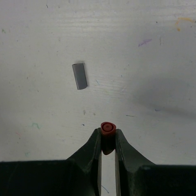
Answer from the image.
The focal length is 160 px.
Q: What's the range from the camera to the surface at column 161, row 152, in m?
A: 0.186 metres
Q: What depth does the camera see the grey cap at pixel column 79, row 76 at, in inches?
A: 7.5 inches
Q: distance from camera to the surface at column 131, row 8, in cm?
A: 14.7 centimetres
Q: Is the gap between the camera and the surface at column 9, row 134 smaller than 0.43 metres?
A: Yes
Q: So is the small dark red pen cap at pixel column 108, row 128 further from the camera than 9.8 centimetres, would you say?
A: Yes
